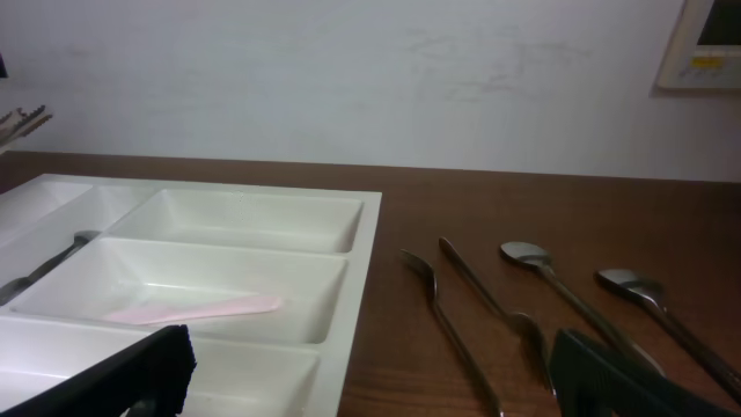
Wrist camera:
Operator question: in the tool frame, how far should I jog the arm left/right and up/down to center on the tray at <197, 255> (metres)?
The gripper should go 0.160 metres to the left and 0.115 metres down.
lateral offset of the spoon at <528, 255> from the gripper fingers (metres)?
Around 0.171 metres to the right.
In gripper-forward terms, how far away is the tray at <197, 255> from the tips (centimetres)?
22.6 centimetres in the pointing direction.
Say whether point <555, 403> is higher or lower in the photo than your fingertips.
In the photo, point <555, 403> appears lower than the fingertips.
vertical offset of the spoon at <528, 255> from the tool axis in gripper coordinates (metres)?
Move 0.143 metres down.
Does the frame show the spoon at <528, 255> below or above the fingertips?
In the frame, the spoon at <528, 255> is above the fingertips.
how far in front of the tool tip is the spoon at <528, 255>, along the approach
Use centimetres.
Still 27.4 centimetres.
